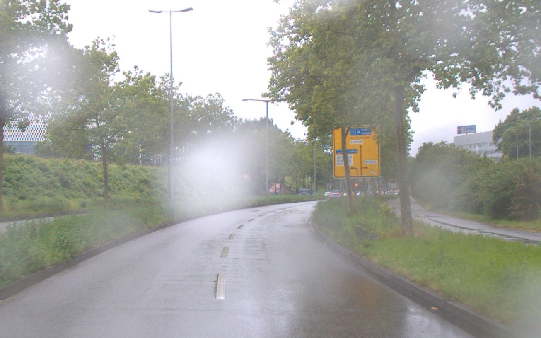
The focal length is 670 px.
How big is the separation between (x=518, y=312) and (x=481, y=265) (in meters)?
3.40

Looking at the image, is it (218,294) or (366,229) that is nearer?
(218,294)

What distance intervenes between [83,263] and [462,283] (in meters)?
7.70

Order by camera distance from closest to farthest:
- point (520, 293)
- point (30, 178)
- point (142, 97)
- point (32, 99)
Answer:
point (520, 293) < point (32, 99) < point (142, 97) < point (30, 178)

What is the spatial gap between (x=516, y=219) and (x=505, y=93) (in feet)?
35.0

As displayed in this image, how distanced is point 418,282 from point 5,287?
20.3 feet

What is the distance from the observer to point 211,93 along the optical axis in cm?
7942

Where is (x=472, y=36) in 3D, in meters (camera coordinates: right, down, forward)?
(5.07, -3.17, 17.35)

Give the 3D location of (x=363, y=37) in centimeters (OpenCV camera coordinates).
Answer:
(231, -312, 1700)

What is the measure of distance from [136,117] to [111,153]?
725 centimetres

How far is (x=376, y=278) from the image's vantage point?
12.2 metres

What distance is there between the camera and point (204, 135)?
220ft

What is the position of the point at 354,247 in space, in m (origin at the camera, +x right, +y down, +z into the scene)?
(2.07, 1.85, 16.65)

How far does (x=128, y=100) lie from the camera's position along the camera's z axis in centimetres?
4606

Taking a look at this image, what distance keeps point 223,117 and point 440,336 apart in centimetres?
7326

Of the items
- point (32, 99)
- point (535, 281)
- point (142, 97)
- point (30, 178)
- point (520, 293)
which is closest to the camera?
point (520, 293)

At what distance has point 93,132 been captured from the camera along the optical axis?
165 ft

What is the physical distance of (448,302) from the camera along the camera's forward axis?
9.12m

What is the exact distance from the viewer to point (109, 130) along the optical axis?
46.6m

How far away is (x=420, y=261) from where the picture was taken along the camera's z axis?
12126 millimetres

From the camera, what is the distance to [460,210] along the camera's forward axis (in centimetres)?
3807

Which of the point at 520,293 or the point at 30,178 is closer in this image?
the point at 520,293

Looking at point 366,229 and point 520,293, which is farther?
point 366,229
